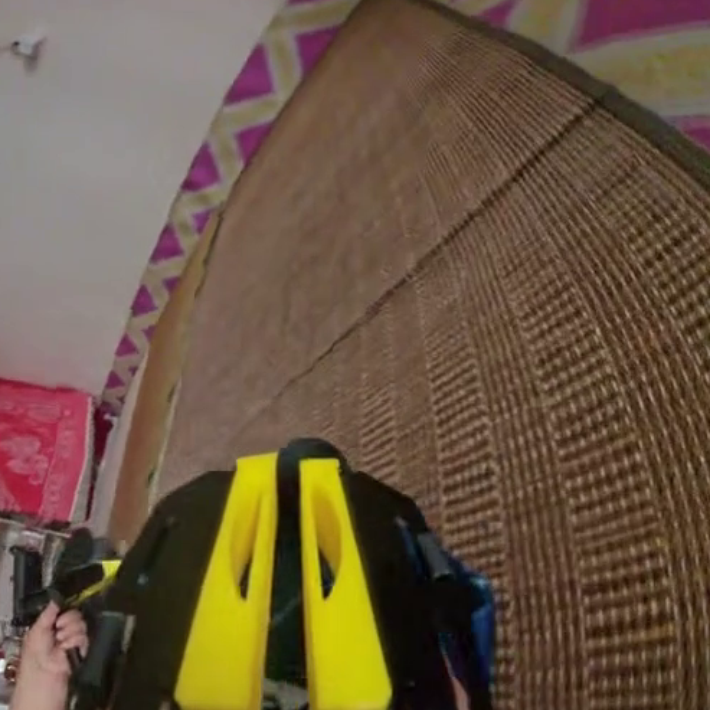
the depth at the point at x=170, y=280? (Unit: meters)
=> The depth of the point at x=170, y=280 is 1.762 m.
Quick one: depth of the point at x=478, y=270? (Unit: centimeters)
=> The point at x=478, y=270 appears at a camera distance of 25.2 cm.
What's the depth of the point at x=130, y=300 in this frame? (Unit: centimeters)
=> The estimated depth of the point at x=130, y=300 from the camera is 184.0 cm.
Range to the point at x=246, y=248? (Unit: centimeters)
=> Along the camera's viewing axis, the point at x=246, y=248 is 82.4 cm out.
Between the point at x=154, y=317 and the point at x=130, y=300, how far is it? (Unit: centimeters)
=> distance from the point at x=130, y=300 to the point at x=154, y=317 is roughly 15.5 cm
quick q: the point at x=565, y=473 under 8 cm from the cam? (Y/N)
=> N
